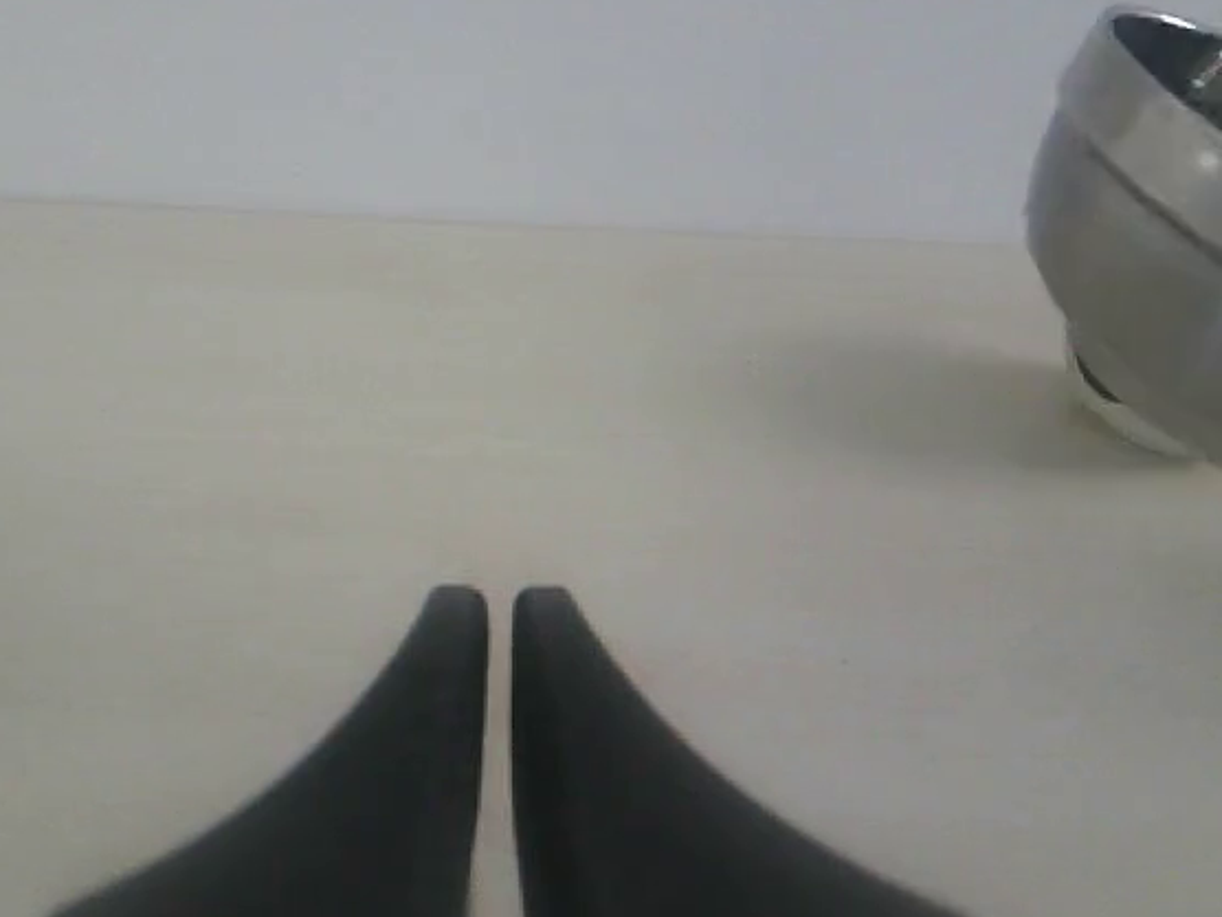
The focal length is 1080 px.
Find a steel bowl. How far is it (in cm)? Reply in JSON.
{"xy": [1141, 242], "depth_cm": 35.3}
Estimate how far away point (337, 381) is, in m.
0.52
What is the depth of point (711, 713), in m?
0.35
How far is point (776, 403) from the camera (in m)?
0.51
